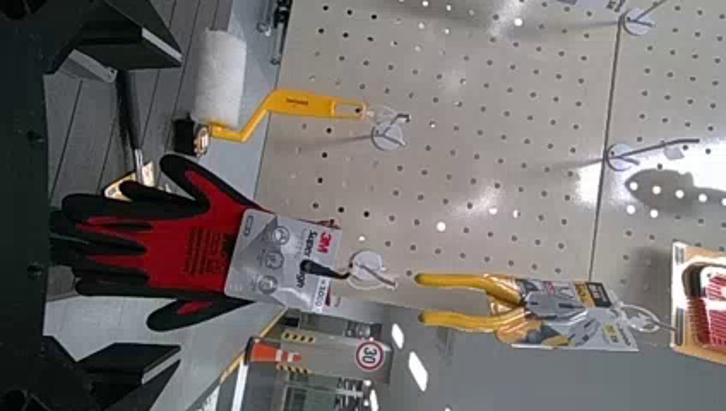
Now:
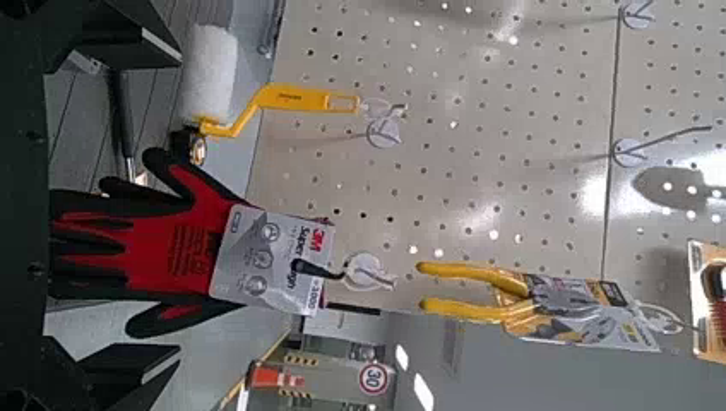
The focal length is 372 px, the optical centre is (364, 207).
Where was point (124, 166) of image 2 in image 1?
[131, 157]
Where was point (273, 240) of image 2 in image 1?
[283, 243]
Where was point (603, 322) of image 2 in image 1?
[588, 324]
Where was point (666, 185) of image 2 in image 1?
[655, 189]
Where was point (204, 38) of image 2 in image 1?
[215, 44]
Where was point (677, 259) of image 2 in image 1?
[661, 259]
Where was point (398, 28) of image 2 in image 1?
[402, 30]
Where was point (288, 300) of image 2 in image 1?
[297, 298]
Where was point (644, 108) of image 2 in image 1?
[639, 114]
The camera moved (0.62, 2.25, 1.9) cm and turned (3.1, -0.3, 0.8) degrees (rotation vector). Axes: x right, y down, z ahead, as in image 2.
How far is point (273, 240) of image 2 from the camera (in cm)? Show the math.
In image 1: (283, 243)
Lens distortion: small
Corrected for the turn = (283, 243) rotated by (-3.1, 0.3, -0.8) degrees = (285, 265)
Parallax in y = 265 - 240 = 25 px
Pixels from centre = 265 - 207 = 58 px
Depth = (focal length * move down - pixels from centre * move ahead) / parallax = (372 * 2.25 - 58 * 1.9) / 25 = (837 - 110.2) / 25 = 726.8 / 25 = 29.1 cm
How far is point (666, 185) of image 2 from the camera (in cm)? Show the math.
In image 1: (655, 189)
Lens distortion: small
Corrected for the turn = (655, 189) rotated by (-3.1, 0.3, -0.8) degrees = (658, 205)
Parallax in y = 205 - 185 = 20 px
Pixels from centre = 205 - 207 = -2 px
Depth = (focal length * move down - pixels from centre * move ahead) / parallax = (372 * 2.25 - (-2) * 1.9) / 20 = (837 - (-3.8)) / 20 = 840.8 / 20 = 42.0 cm
